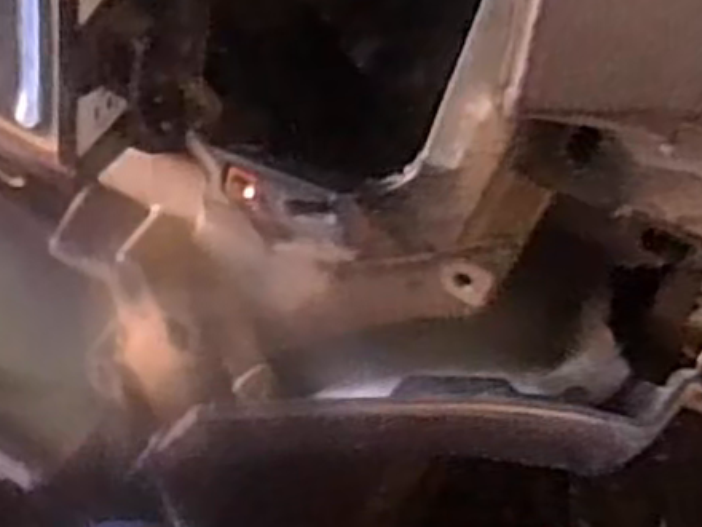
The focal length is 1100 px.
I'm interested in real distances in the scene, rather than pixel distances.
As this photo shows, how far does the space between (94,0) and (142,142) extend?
0.068 m

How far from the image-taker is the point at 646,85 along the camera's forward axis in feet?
0.903

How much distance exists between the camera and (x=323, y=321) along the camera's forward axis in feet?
1.210

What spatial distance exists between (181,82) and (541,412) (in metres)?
0.151

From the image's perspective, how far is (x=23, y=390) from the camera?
440 mm

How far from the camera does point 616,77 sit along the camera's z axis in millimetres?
273

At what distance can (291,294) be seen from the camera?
0.366 m

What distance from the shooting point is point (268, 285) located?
1.198ft

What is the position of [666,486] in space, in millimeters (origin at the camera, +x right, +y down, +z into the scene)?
(249, 178, 878)

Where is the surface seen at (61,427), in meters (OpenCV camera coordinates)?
(-0.117, 0.066, 0.433)

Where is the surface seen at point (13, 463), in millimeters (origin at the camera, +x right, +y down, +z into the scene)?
(-132, 78, 420)

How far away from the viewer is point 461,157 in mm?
309

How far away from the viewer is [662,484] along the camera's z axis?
2.881ft

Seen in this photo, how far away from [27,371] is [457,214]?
0.211m

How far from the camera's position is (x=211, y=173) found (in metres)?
0.333
